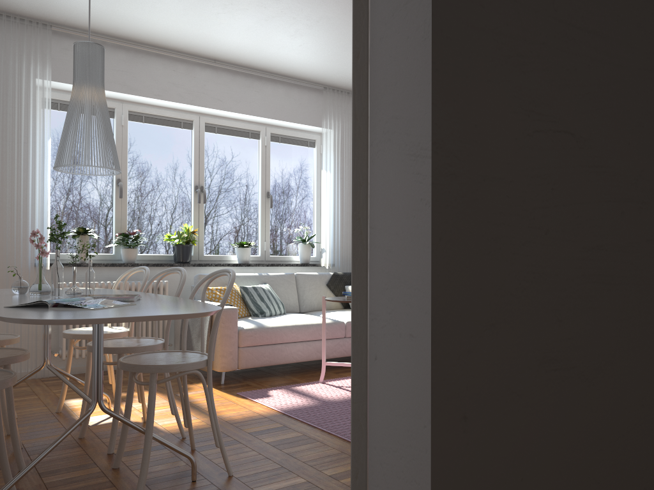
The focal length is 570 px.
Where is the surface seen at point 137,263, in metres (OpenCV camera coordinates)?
(-1.69, 0.08, 5.06)

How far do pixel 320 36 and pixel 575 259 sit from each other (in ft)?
15.0

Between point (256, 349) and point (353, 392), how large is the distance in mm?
3920

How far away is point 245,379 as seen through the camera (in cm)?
459

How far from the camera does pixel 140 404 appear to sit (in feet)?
12.4

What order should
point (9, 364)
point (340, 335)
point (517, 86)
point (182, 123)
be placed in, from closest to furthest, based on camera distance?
point (517, 86)
point (9, 364)
point (340, 335)
point (182, 123)

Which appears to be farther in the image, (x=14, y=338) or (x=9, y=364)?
(x=14, y=338)

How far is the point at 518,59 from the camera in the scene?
0.68 metres

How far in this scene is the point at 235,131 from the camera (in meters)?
5.94

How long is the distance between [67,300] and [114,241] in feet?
10.2

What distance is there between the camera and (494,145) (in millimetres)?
647

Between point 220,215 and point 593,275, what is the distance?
5.30 m

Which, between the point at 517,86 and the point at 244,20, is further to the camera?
the point at 244,20

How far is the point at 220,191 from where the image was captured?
5.84 meters

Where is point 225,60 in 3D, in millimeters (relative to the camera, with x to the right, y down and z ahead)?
(-984, -1887, 5505)

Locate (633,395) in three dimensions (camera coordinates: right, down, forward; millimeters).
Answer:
(448, 206, 828)

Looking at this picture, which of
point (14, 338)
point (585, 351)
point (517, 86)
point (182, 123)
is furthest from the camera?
point (182, 123)

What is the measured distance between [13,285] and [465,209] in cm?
299

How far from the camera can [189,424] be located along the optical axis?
111 inches

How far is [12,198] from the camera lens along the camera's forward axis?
444 cm

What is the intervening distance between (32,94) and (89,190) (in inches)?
36.8

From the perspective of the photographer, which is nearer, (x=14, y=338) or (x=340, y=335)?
(x=14, y=338)

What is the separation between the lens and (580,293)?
2.46 feet
